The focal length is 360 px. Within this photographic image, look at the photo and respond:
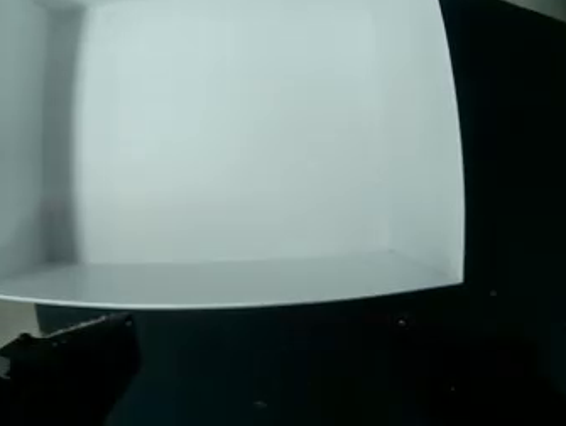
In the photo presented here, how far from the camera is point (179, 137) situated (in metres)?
0.33

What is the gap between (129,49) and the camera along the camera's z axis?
1.060ft

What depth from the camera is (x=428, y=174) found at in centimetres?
25.6

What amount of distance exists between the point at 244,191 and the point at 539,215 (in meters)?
0.36

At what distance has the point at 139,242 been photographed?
33.8 cm

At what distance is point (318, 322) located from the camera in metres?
0.35

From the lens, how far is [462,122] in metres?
0.35

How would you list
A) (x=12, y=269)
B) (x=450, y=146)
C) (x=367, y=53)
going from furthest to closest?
(x=367, y=53) → (x=12, y=269) → (x=450, y=146)

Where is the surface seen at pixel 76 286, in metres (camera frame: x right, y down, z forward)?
(-0.163, 0.060, 0.246)

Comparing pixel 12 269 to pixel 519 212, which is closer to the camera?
pixel 12 269

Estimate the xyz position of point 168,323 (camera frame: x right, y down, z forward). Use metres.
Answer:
(-0.118, 0.116, 0.345)

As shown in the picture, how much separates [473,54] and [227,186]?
0.32m

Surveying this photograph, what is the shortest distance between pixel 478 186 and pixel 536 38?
24.5cm

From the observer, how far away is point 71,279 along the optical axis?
0.27m

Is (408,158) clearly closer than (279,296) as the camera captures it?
No

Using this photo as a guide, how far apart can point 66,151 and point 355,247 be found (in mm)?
319

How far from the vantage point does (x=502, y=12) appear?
35.0cm

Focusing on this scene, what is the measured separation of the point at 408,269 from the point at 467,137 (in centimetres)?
18.7

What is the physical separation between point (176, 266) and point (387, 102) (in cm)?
25.9

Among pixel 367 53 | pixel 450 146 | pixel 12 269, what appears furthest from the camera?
pixel 367 53

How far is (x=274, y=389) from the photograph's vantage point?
1.165 feet

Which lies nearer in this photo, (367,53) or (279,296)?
(279,296)

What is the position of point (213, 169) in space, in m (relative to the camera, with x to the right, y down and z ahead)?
(-0.066, -0.041, 0.338)
